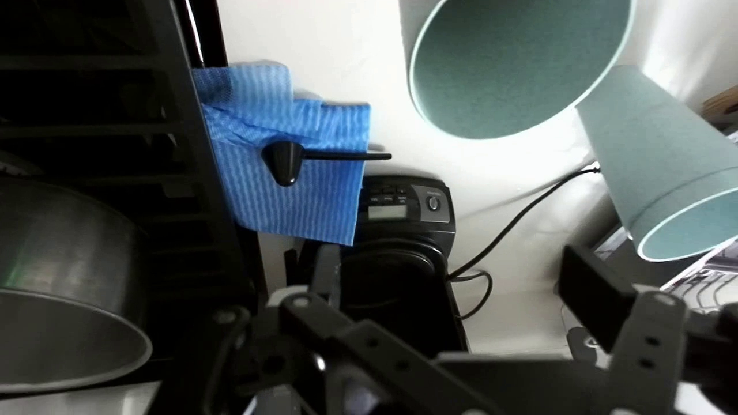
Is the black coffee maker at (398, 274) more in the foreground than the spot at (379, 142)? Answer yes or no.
no

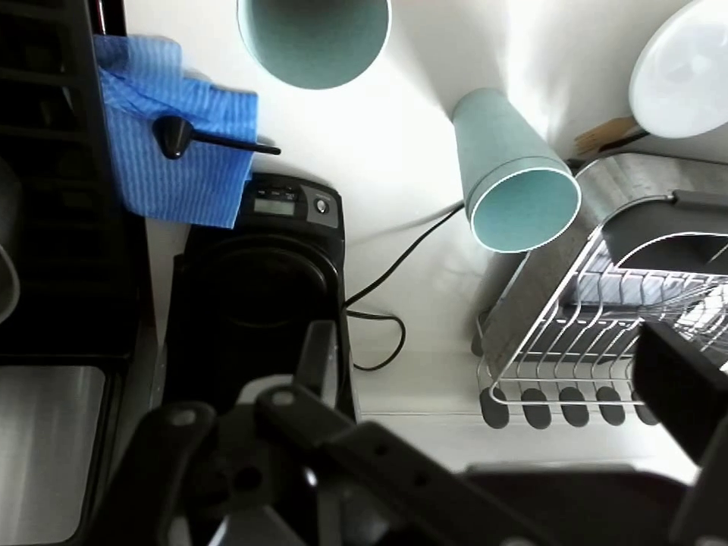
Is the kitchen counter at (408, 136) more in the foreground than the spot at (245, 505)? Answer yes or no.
no

